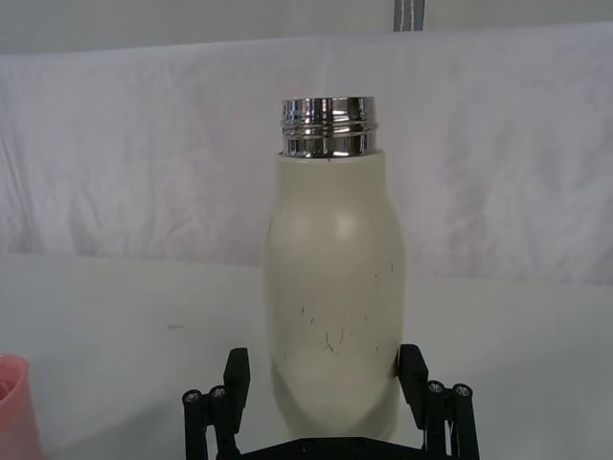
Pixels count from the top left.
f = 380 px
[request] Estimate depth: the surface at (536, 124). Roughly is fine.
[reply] Around 49cm.
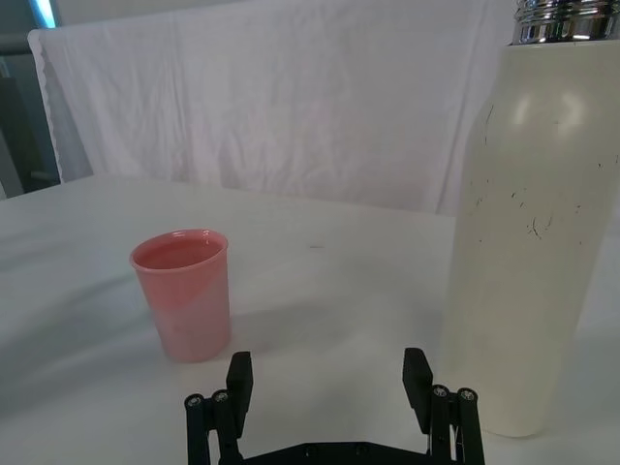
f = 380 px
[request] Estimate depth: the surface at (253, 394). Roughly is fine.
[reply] Around 26cm.
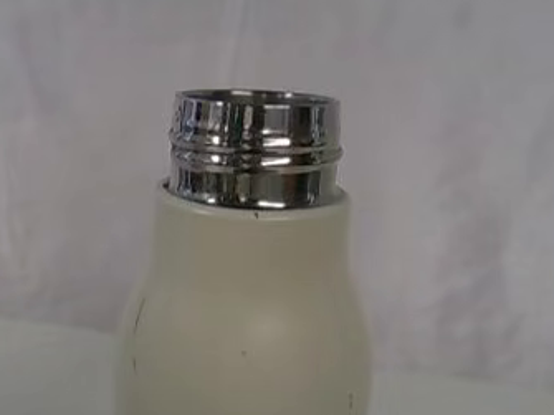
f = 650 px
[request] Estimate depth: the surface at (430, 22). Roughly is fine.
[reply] Around 52cm.
